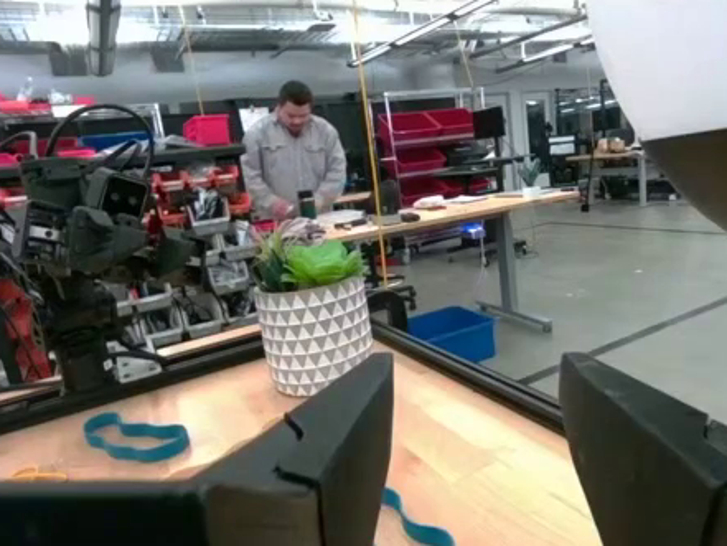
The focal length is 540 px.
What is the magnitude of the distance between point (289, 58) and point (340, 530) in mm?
5592

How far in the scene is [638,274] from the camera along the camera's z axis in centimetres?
359.9

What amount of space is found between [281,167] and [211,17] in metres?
2.87

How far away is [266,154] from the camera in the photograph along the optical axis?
245.9 centimetres

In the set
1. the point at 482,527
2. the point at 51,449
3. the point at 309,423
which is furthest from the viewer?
the point at 51,449

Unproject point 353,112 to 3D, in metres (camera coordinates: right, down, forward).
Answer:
(-0.076, -1.428, 4.845)

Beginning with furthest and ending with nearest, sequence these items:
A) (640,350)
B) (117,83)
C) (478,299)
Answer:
(117,83), (478,299), (640,350)

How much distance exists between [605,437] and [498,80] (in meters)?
5.79

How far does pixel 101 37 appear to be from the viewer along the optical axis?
414.2 cm

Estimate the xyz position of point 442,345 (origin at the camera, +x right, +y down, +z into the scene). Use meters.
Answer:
(0.386, 0.351, 2.556)

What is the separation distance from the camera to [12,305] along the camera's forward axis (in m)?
2.36

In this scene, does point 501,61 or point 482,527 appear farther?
point 501,61

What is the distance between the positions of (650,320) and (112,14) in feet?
12.89

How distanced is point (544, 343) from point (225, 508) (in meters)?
2.87

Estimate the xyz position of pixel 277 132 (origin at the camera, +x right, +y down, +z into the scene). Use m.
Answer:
(-0.377, -0.629, 2.472)

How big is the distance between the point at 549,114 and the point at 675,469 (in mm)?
5810

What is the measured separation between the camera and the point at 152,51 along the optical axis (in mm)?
5035

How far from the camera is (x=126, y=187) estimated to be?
23.13 inches

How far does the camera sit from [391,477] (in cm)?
43.8

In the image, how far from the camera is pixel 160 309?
2.32 m

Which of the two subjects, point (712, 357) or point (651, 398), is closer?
point (651, 398)

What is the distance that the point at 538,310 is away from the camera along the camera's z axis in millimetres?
3218
